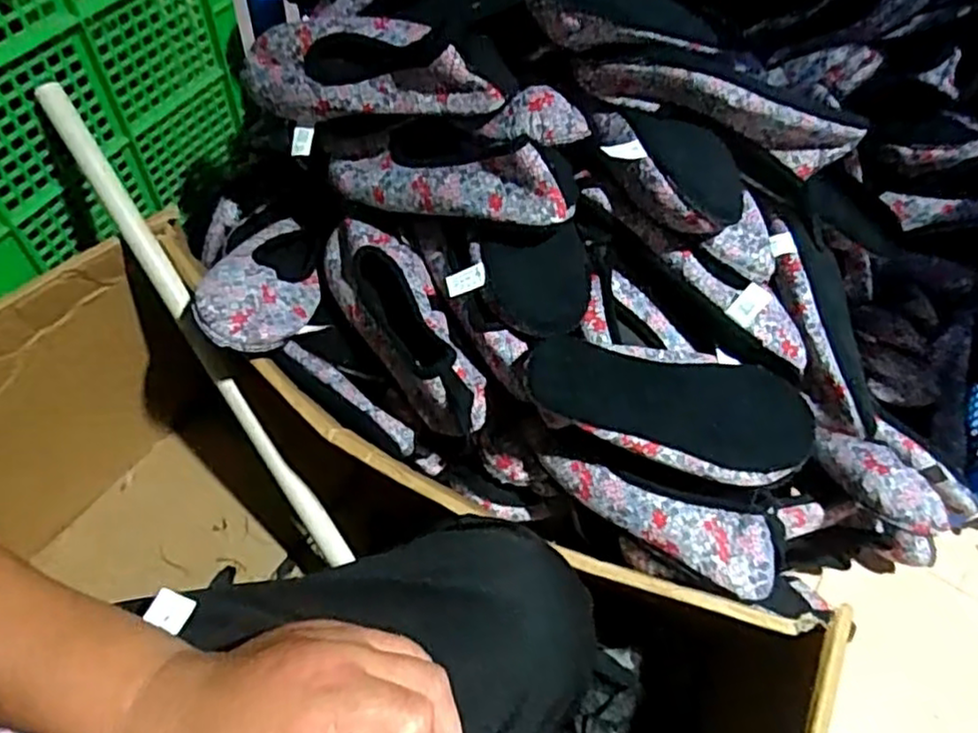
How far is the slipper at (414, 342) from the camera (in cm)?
61.3
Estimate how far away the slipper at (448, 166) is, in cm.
60.0
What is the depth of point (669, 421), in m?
0.533
